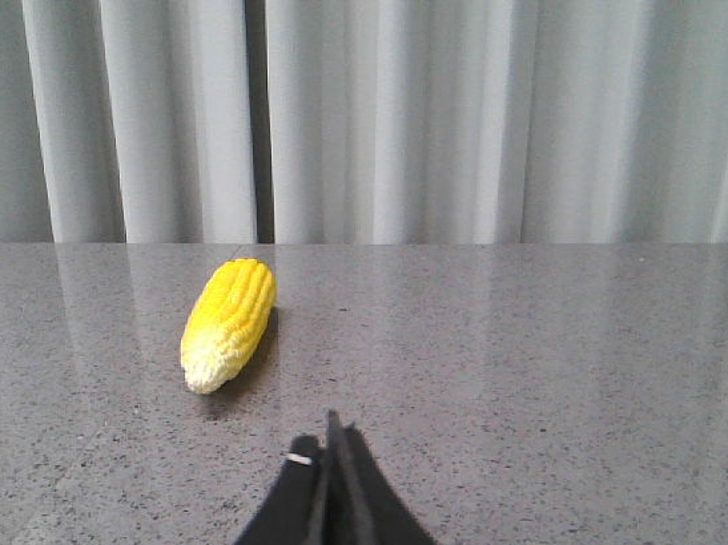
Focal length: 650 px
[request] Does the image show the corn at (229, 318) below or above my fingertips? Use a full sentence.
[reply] The corn at (229, 318) appears above the fingertips in the image.
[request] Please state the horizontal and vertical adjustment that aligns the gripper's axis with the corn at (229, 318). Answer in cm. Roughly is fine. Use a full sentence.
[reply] Aligning the claw with the corn at (229, 318) in the end effector's frame takes 6 cm left and 8 cm down.
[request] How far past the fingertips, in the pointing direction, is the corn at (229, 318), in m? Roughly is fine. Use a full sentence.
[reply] The along-axis distance from the fingertips to the corn at (229, 318) works out to 0.27 m.
